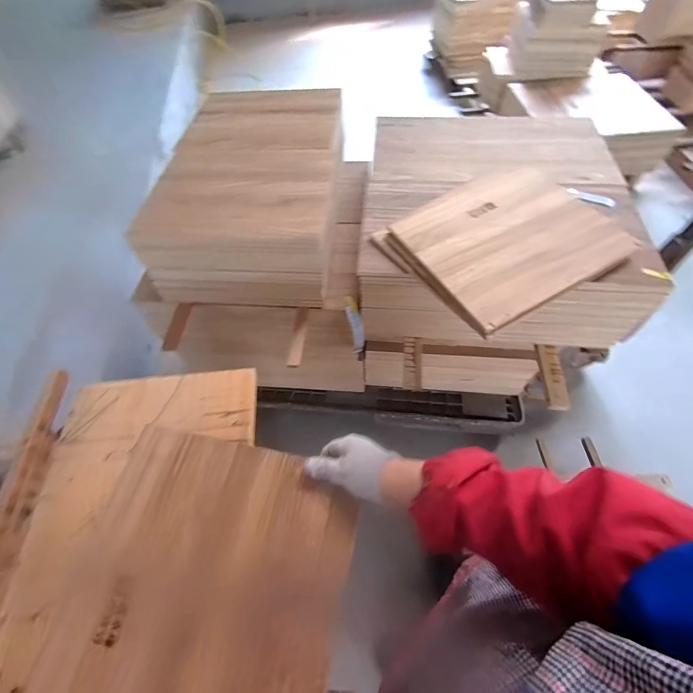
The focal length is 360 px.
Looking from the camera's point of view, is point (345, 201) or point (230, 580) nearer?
point (230, 580)

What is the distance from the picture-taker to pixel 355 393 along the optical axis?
1291 millimetres

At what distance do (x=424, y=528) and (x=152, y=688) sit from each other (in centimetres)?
35.0

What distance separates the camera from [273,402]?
1.296 meters

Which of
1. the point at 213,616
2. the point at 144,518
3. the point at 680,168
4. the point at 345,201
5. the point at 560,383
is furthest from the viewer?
the point at 680,168

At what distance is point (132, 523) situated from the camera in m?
0.473

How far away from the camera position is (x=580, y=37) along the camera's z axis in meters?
1.903

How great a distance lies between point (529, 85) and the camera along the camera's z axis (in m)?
1.942

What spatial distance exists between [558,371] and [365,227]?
1.967ft

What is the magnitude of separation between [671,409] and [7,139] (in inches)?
125.23

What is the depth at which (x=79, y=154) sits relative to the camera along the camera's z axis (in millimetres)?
1787

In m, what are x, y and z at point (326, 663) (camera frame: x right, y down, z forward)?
(-0.022, 0.341, 0.384)

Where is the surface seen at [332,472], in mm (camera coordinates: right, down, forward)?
(-17, 157, 443)

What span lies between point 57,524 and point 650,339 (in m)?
2.056

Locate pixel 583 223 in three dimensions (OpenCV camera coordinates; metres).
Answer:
(0.519, -0.271, 0.782)

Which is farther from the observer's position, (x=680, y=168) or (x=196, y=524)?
(x=680, y=168)

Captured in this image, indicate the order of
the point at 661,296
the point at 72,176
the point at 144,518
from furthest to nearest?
the point at 72,176, the point at 661,296, the point at 144,518

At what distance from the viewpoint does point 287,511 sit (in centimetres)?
44.8

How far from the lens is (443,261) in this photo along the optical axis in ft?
2.415

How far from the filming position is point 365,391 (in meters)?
1.288

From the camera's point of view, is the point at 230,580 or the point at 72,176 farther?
the point at 72,176

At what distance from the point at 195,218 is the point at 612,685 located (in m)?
0.871

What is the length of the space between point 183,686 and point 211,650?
0.042 meters
